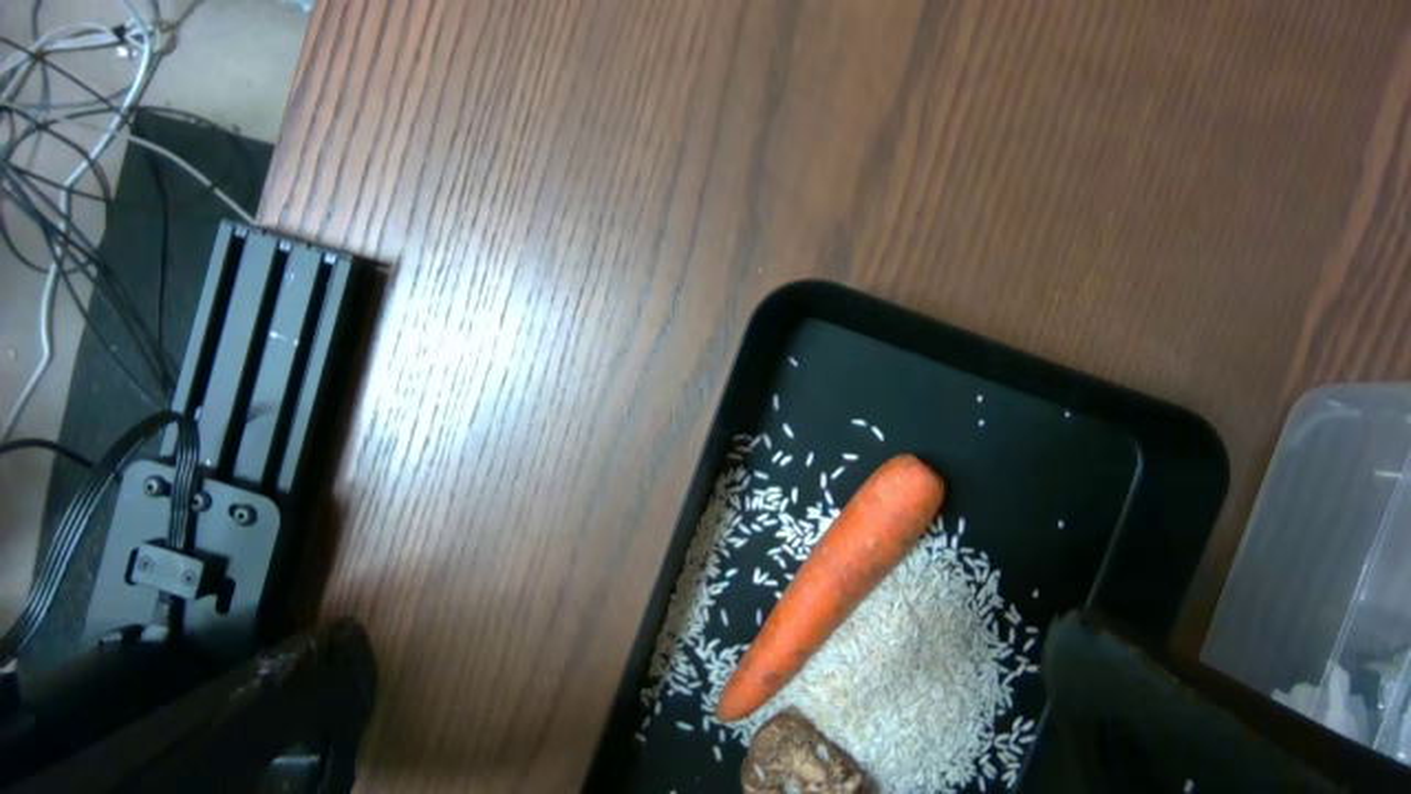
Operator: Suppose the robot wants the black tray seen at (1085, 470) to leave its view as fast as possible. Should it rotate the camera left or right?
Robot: left
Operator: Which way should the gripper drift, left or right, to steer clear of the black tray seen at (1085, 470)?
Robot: left
